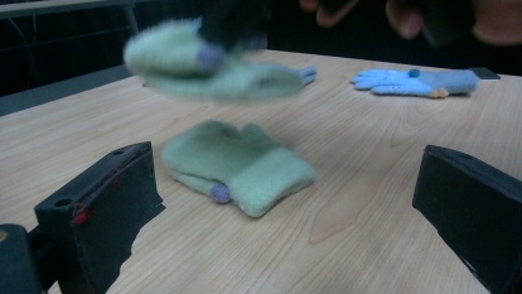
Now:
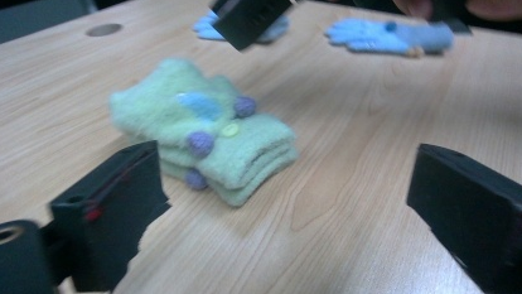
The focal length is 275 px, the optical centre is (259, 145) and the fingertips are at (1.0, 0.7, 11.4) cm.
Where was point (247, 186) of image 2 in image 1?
[268, 199]
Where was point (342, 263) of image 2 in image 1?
[360, 275]
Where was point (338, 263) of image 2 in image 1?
[356, 275]
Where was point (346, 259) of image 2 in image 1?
[364, 272]
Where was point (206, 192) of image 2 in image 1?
[230, 206]
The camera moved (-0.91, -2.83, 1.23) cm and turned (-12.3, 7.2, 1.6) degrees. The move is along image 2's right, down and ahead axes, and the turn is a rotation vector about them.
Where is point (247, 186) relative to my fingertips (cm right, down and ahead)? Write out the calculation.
In image 1: (268, 199)
Lens distortion: small
Without the rotation = (268, 199) rotated by (12.3, -7.2, -1.6) degrees = (234, 140)
Shift in y = 140 - 186 = -46 px
Pixels from centre = 140 - 145 = -5 px
Depth = (focal length * move down - pixels from centre * move ahead) / shift = (275 * (-2.83) - (-5) * 1.23) / (-46) = (-778.25 - (-6.15)) / (-46) = -772.1 / (-46) = 16.8 cm
Right of the camera = (x - centre x) * depth / focal length = (247 - 259) * 16.8 / 275 = -0.7 cm
Down from the camera = (y - centre y) * depth / focal length = (186 - 145) * 16.8 / 275 = 2.5 cm
From the fingertips = (right, down, depth) - fingertips = (-0.7, 2.5, 16.8) - (1.0, 0.7, 11.4) = (-1.7, 1.8, 5.4) cm
Between the fingers? no
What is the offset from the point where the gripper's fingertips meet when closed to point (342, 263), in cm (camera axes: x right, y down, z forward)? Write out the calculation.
In image 1: (360, 275)
Lens distortion: small
Without the rotation = (360, 275) rotated by (12.3, -7.2, -1.6) degrees = (319, 203)
Shift in y = 203 - 263 = -60 px
Pixels from centre = 203 - 145 = 58 px
Depth = (focal length * move down - pixels from centre * move ahead) / shift = (275 * (-2.83) - 58 * 1.23) / (-60) = (-778.25 - 71.34) / (-60) = -849.59 / (-60) = 14.2 cm
Right of the camera = (x - centre x) * depth / focal length = (342 - 259) * 14.2 / 275 = 4.3 cm
Down from the camera = (y - centre y) * depth / focal length = (263 - 145) * 14.2 / 275 = 6.1 cm
From the fingertips = (right, down, depth) - fingertips = (4.3, 6.1, 14.2) - (1.0, 0.7, 11.4) = (3.3, 5.4, 2.8) cm
Between the fingers? no
